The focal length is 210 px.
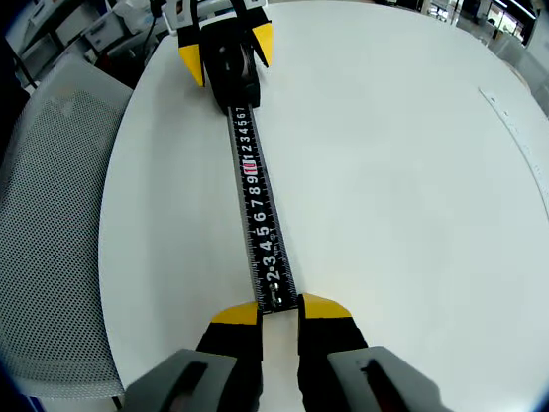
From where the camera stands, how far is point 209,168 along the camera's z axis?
0.172 meters

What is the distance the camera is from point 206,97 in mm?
210

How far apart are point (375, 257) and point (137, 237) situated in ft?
0.639

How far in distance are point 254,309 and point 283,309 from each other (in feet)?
0.077

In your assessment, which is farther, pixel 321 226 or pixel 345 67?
pixel 345 67

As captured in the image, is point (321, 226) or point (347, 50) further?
point (347, 50)

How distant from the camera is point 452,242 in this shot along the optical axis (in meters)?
0.124

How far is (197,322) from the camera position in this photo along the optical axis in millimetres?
128

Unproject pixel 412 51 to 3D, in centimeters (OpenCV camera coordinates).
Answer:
(23.2, -26.2, 22.4)

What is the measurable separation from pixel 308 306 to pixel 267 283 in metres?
0.030

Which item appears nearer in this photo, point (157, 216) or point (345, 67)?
point (157, 216)

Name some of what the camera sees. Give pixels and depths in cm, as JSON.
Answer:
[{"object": "case", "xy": [231, 79], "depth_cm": 15.5}, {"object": "desk", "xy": [408, 175], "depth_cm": 14.8}, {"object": "blade", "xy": [257, 214], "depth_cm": 13.6}]

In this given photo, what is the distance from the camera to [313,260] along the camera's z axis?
0.136 meters

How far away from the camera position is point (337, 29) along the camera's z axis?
0.257 m

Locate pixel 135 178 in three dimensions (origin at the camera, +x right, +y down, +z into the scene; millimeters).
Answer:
(-145, -27, 182)

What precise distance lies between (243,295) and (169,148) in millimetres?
157

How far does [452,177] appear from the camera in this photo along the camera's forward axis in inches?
5.60

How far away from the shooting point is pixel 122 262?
151mm
